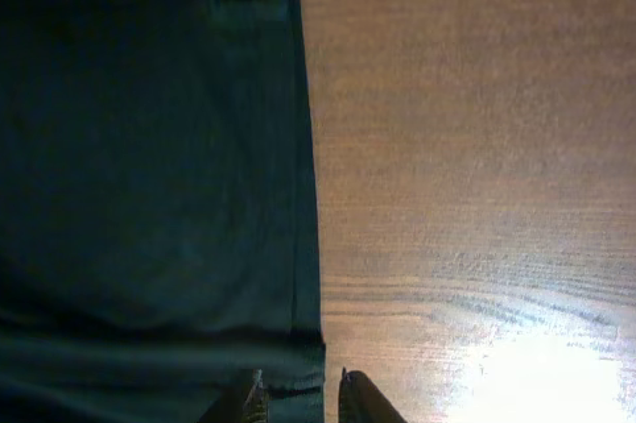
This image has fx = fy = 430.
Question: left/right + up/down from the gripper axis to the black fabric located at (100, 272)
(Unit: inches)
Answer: left: 5.3 and down: 2.8

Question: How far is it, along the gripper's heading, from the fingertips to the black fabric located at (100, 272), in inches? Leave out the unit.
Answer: 7.0

